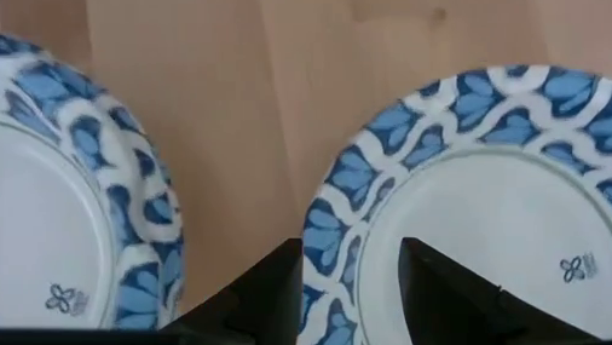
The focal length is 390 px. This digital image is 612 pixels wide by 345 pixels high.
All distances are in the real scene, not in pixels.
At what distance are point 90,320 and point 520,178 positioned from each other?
20.3 centimetres

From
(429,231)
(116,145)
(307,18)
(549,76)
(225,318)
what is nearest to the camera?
(225,318)

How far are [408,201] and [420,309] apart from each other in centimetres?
10.7

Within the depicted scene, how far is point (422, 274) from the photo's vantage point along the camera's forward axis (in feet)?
0.275

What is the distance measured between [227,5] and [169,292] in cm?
15.5

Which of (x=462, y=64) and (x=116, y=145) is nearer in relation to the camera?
(x=116, y=145)

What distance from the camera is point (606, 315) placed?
0.578 ft

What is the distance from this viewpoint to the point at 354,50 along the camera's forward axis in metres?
0.207

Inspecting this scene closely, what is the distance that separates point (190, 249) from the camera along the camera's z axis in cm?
19.4

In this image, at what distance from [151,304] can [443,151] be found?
13.4cm

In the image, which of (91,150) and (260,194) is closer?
(91,150)

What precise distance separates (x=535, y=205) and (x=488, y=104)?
0.063 metres

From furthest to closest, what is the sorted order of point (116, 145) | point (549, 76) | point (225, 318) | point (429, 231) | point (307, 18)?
1. point (307, 18)
2. point (429, 231)
3. point (549, 76)
4. point (116, 145)
5. point (225, 318)

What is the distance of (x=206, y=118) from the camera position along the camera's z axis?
0.673ft

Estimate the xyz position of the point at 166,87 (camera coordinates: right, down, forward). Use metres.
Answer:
(-0.073, -0.044, 0.210)

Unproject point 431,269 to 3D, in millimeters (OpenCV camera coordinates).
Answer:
(26, 20, 81)

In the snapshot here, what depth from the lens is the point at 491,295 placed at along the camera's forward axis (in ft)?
0.225

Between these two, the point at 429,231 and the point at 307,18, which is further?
the point at 307,18

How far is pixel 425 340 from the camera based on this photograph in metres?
0.083

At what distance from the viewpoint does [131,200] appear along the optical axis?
0.129 meters

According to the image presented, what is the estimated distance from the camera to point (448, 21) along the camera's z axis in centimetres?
20.7

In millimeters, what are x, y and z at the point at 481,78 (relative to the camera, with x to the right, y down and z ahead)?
(71, -38, 156)

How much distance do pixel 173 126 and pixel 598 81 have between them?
19.2 cm
